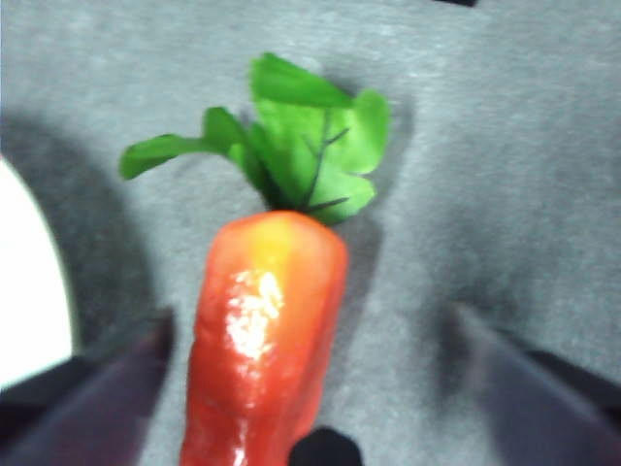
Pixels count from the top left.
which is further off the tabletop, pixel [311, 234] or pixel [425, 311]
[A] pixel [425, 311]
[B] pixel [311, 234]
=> B
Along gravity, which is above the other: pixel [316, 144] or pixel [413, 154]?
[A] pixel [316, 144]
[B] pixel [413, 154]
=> A
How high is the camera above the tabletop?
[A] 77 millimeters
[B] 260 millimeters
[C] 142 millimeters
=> C
